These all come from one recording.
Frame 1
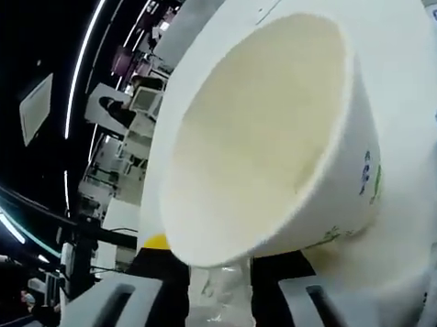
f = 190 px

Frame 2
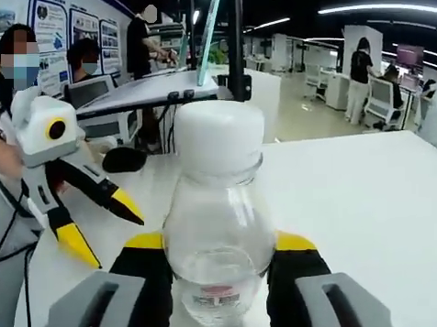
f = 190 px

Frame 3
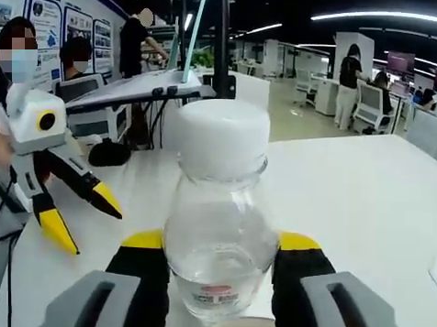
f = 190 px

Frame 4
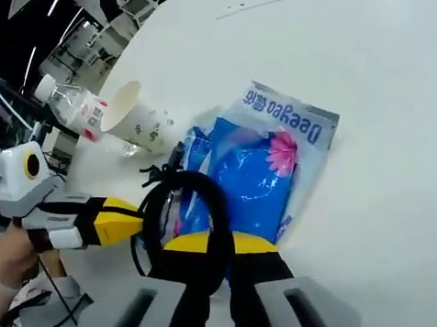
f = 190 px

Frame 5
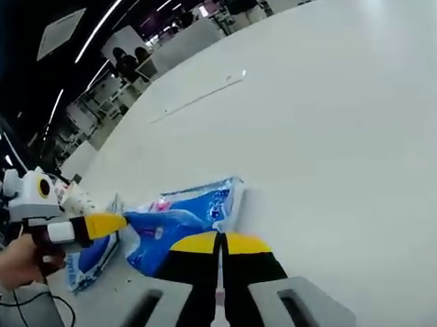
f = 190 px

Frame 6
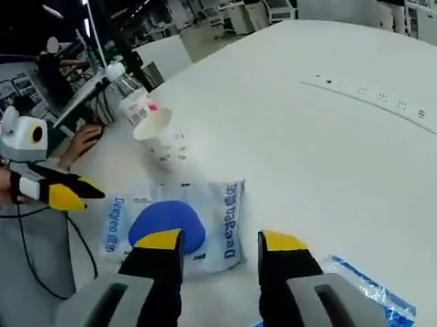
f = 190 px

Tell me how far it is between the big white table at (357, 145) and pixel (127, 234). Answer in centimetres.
roughly 33.2cm
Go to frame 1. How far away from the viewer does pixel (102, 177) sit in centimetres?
The camera is 442.8cm from pixel (102, 177).
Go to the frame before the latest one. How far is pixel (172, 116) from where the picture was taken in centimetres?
43.4cm or so.
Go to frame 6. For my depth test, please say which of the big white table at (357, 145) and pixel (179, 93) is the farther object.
Pixel (179, 93) is further away.
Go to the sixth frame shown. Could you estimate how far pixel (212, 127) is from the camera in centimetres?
About 33.7cm.
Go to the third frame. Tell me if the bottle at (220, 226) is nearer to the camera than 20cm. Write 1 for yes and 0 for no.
1
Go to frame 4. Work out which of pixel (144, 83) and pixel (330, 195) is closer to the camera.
Pixel (330, 195) is the nearer one.
